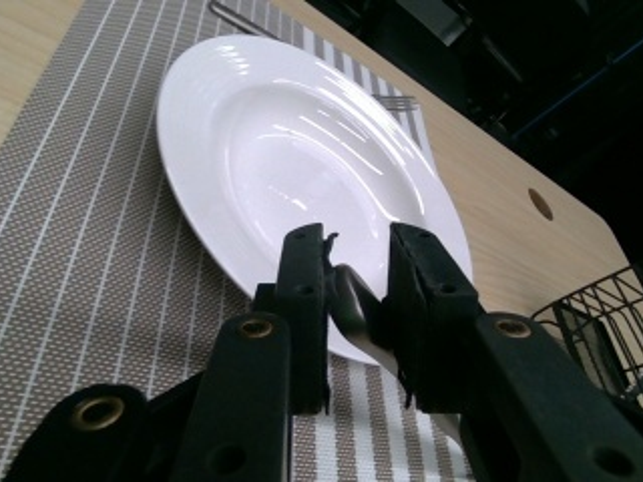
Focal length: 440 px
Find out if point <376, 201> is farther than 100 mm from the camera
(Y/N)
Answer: Y
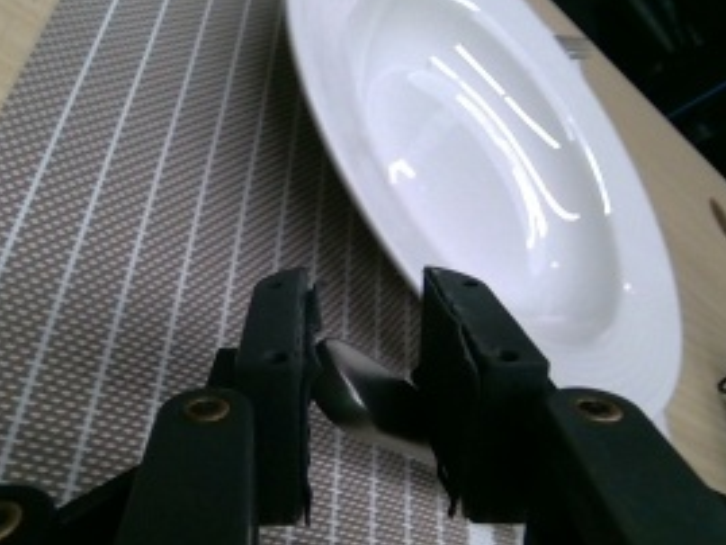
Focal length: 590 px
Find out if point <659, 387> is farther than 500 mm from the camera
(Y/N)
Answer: N
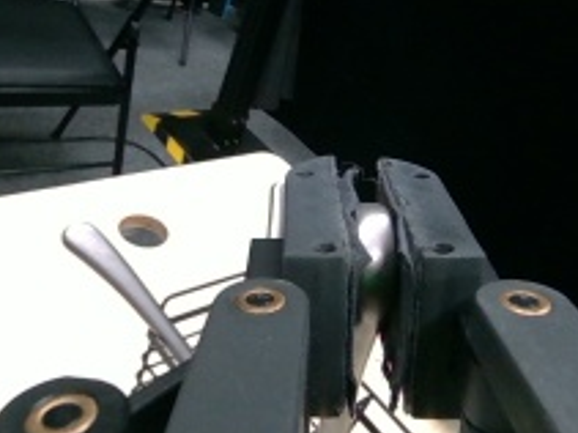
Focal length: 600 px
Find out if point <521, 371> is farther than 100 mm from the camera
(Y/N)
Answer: N
